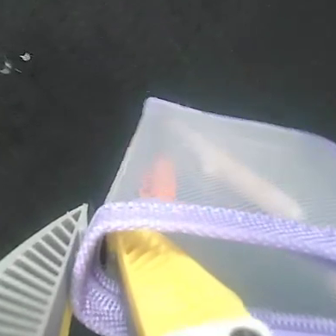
(1) What's the camera's distance to the surface at (18,94)?
a: 15.6 cm
b: 9.2 cm
c: 26.5 cm
d: 45.0 cm
Solution: c
(2) How much depth separates the surface at (23,149) from the surface at (295,38)?
a: 11.2 cm
b: 5.4 cm
Solution: b
(3) What is the depth value of the surface at (138,210)?
a: 7.4 cm
b: 11.9 cm
c: 19.3 cm
d: 31.4 cm
Solution: b
(4) For this image, determine the depth of the surface at (20,170).
a: 15.3 cm
b: 26.5 cm
c: 8.8 cm
Solution: b
(5) camera to the surface at (88,118) distance pls
a: 27.8 cm
b: 19.0 cm
Solution: a
